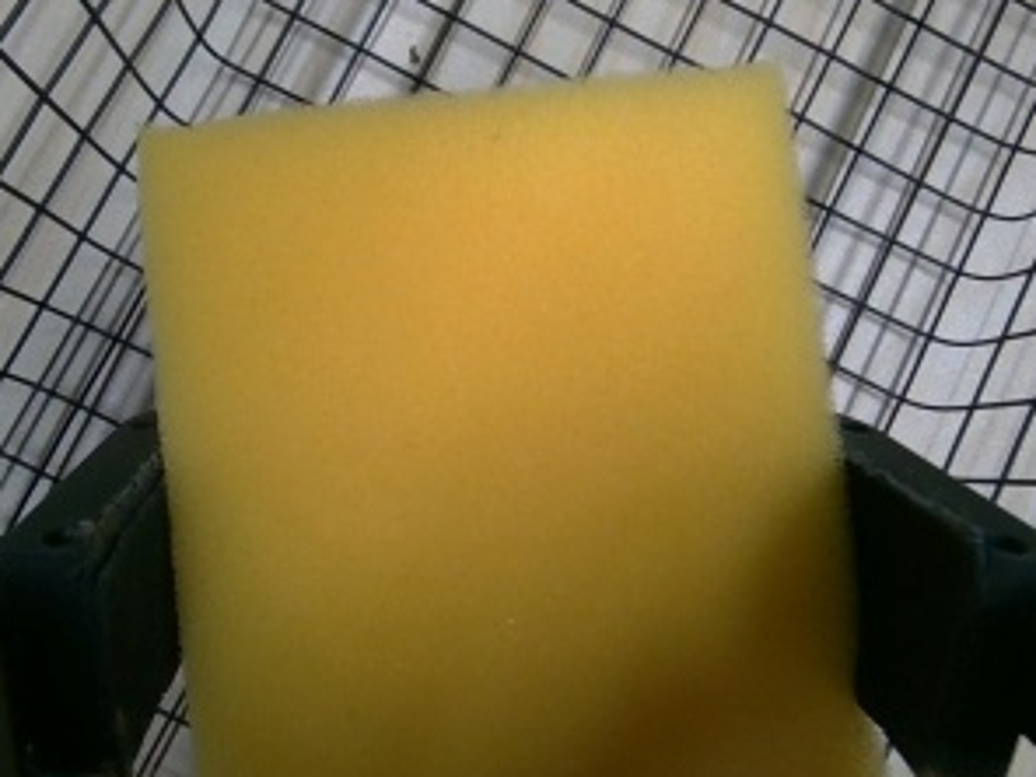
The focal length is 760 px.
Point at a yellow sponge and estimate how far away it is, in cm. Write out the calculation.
Pixel: (502, 449)
Endpoints: (171, 506), (836, 435)
Span in pixels = √((836 - 171)² + (506 - 435)²) = 669 px
Actual span ≈ 6.9 cm
Distance = focal length · actual span / span in pixels = 760 · 6.9 / 669 = 7.8 cm
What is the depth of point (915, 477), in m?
0.07
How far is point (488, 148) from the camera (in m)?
0.08
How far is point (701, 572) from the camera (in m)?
0.08
